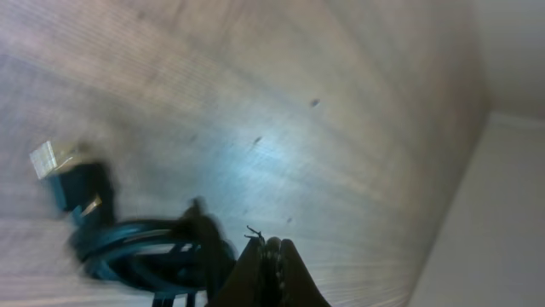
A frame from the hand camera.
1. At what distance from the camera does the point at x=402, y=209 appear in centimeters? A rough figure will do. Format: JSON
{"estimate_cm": 56}
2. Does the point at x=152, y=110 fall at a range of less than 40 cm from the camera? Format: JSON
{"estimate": true}
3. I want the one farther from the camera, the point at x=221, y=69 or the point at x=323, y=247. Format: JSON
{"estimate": "point at x=323, y=247"}
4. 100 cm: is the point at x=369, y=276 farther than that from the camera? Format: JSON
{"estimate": false}
